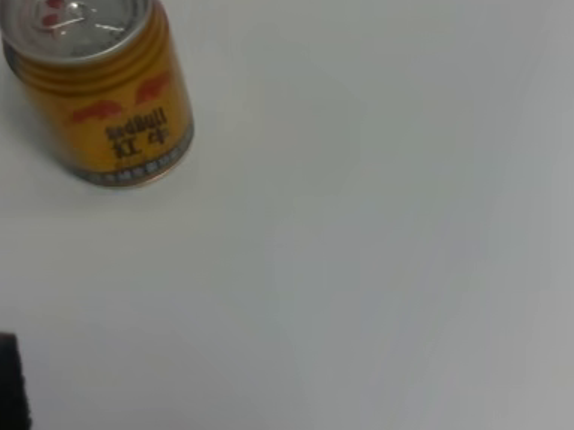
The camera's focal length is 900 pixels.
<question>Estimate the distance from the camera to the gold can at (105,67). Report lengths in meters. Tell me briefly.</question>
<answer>Maybe 0.355 m.</answer>
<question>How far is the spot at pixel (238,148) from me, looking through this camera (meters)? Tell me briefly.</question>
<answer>Approximately 0.431 m.</answer>
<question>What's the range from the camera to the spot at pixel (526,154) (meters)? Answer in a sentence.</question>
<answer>It's roughly 0.420 m from the lens.</answer>
